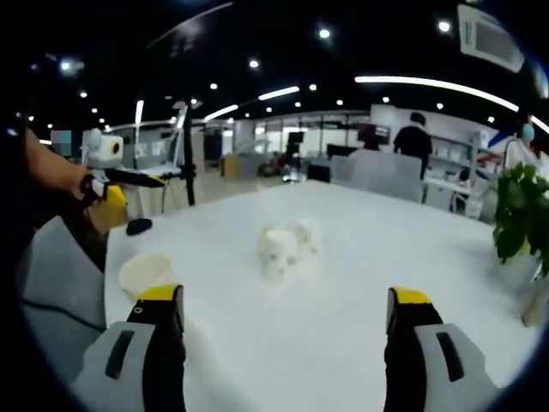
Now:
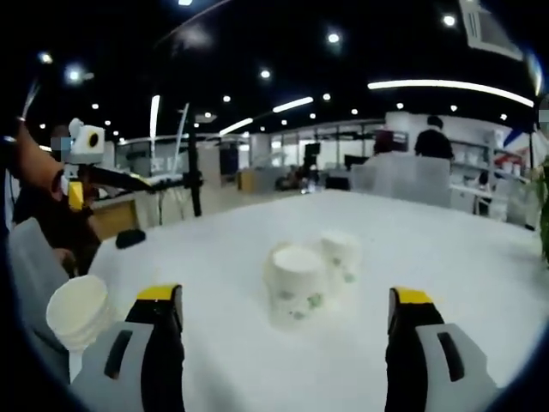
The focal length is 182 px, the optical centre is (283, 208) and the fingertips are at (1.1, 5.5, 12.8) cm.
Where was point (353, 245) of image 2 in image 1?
[333, 237]
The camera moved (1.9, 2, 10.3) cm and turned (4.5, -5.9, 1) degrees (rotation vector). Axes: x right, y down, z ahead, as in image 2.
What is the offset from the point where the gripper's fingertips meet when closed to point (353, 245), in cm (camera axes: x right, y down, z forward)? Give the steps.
In image 1: (333, 237)
Lens distortion: too large to triangulate
Estimated depth: about 20.3 cm
Right of the camera: about 8.4 cm
Down from the camera: about 4.4 cm
From the fingertips = (right, down, depth) - fingertips = (8.4, 4.4, 20.3) - (1.1, 5.5, 12.8) = (7.3, -1.1, 7.5) cm
Would closing now pinch that exact spot? no
